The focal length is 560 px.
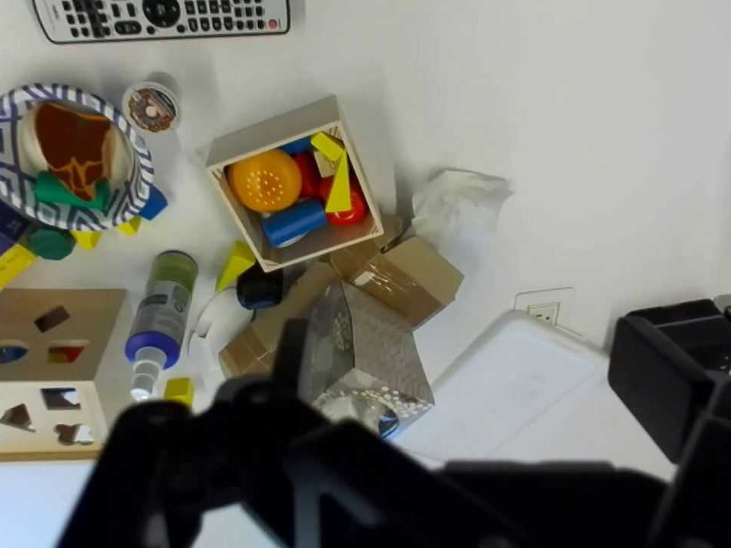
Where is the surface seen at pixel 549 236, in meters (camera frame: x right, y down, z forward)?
(0.218, -0.045, 0.669)

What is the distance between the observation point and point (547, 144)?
1.945ft

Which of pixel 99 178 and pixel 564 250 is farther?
pixel 564 250

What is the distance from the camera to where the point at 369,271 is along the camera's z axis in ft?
1.991

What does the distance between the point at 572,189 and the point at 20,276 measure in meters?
0.626

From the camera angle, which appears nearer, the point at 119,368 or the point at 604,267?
the point at 119,368

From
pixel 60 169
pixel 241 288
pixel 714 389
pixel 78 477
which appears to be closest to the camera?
pixel 714 389

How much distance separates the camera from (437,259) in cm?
61.9

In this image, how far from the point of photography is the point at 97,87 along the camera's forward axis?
0.507 m

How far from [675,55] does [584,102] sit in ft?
0.300

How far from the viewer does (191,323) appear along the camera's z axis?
686 mm

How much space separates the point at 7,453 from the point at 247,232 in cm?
38.6

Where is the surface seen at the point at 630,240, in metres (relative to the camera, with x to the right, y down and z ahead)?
(0.322, -0.041, 0.686)

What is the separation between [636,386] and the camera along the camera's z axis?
0.477ft

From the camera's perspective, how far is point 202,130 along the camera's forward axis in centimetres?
54.3

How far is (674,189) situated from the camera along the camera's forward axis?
647 millimetres

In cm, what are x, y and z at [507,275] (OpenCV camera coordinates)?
(17.6, 0.2, 69.9)

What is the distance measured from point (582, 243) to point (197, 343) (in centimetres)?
49.2

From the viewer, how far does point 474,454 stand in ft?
3.049

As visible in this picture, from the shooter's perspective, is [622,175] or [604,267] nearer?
[622,175]

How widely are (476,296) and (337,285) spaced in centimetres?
21.1

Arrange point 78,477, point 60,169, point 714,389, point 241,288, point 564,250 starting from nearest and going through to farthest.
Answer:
point 714,389, point 60,169, point 241,288, point 564,250, point 78,477

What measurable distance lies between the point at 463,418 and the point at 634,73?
0.536m
